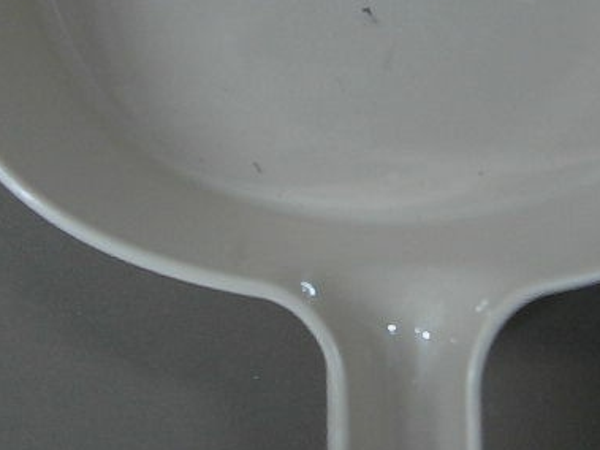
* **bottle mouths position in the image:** not in the image
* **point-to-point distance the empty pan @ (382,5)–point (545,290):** 0.090 meters
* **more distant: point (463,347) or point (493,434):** point (493,434)
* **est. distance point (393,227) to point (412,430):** 0.051 meters
